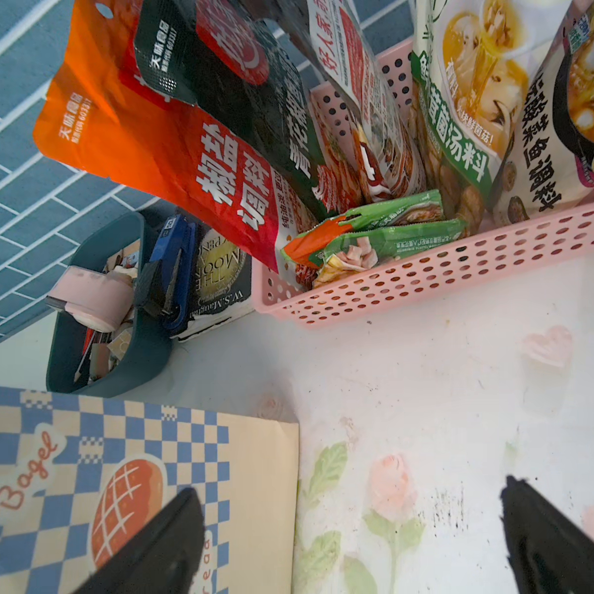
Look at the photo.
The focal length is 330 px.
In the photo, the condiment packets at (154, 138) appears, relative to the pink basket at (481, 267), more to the left.
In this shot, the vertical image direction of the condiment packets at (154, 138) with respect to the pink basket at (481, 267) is up.
